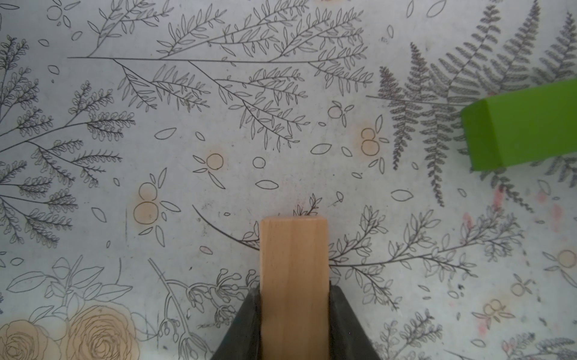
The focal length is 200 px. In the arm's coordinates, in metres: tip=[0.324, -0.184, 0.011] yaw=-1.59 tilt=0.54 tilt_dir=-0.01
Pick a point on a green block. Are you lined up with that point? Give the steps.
Green block: pixel (520, 126)
Where the gripper would land: (291, 295)
Error right in the image: about 0.098 m
Error up in the image: about 0.071 m
Image right, in the arm's axes = (cos(yaw), sin(yaw)) = (cos(-1.59), sin(-1.59)) = (-0.019, -1.000)
Image up, in the arm's axes = (-sin(yaw), cos(yaw)) = (1.000, -0.019)
Move = error right * image right + error up * image up = 0.098 * (-0.019, -1.000) + 0.071 * (1.000, -0.019) = (0.069, -0.099) m
Target = tip + move = (0.324, -0.184) + (0.069, -0.099) = (0.393, -0.283) m
Distance to move = sqrt(0.069^2 + (-0.099)^2) = 0.121 m
Lined up (within 0.02 m)? 0.121 >= 0.02, so no
